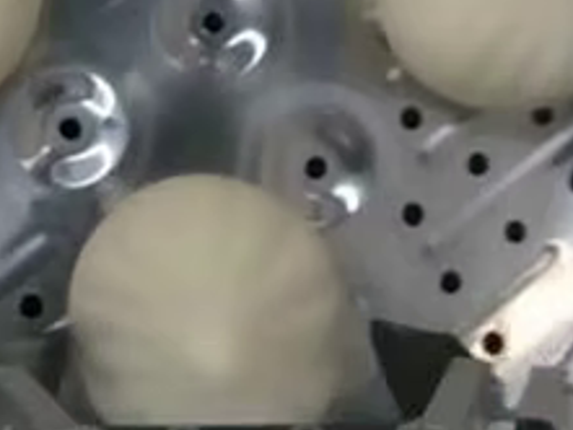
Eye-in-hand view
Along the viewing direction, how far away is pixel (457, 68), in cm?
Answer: 21.9
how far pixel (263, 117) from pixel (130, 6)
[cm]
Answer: 5.0
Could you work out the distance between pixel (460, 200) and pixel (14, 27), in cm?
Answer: 13.7
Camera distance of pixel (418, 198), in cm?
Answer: 25.8
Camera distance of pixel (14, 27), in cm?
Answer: 20.8
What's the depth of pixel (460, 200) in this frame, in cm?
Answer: 25.9
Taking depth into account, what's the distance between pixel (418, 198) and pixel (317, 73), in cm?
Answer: 4.7
